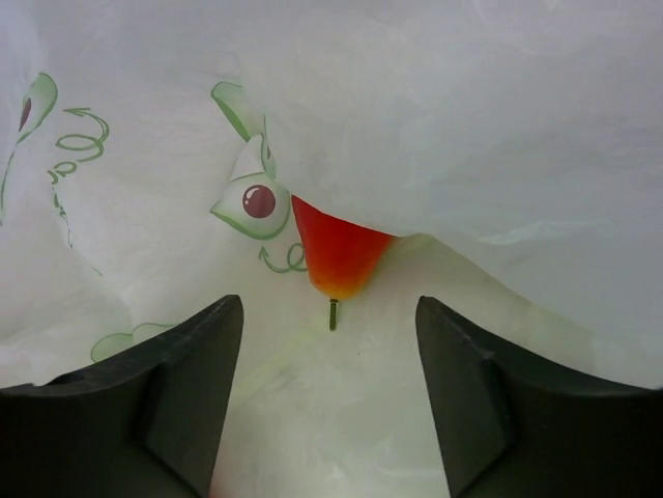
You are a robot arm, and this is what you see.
**Question:** Between the spot at (377, 16) and the orange-red fruit at (337, 254), what's closest to the camera?
**Answer:** the orange-red fruit at (337, 254)

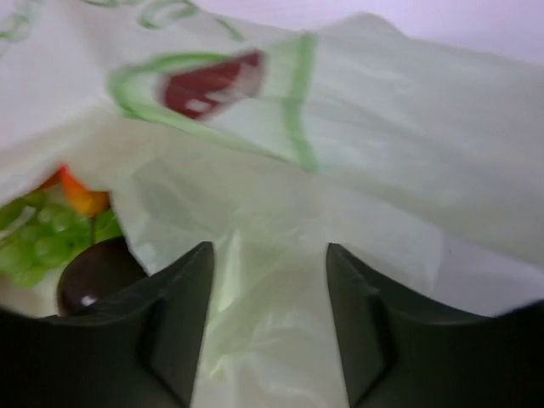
**Question:** Between the spot at (191, 263) and the spot at (167, 302), what's closest to the camera?
**Answer:** the spot at (167, 302)

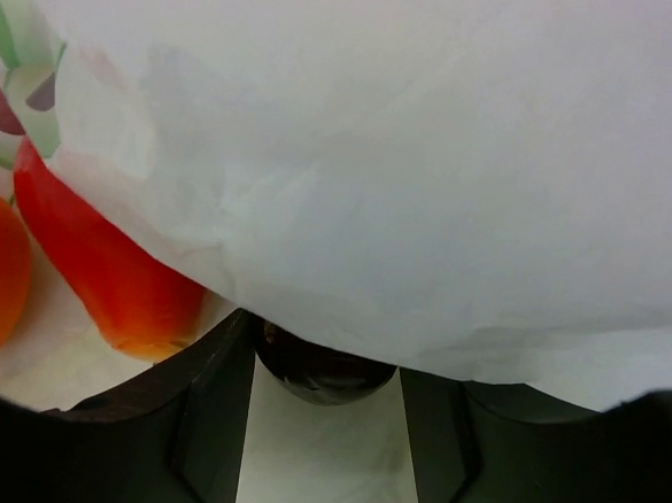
**Question:** Between the dark maroon ball at (323, 379) and the spot at (466, 405), what's closest to the camera?
**Answer:** the spot at (466, 405)

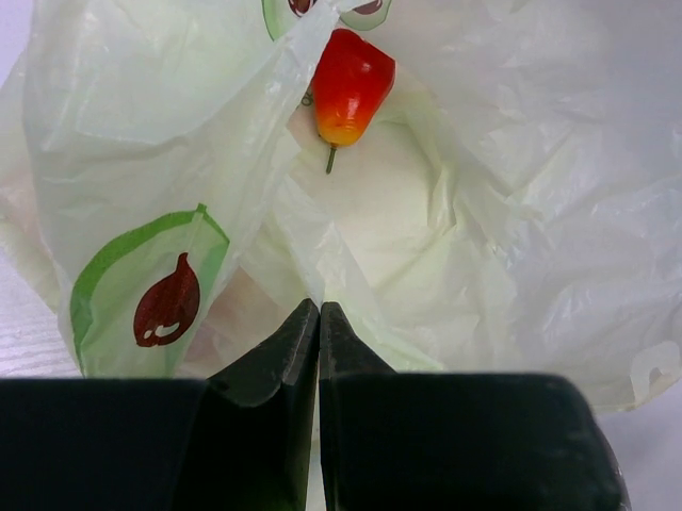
**Question:** Between the plastic bag at (500, 212) and the spot at (622, 145), what's closest to the camera?
**Answer:** the spot at (622, 145)

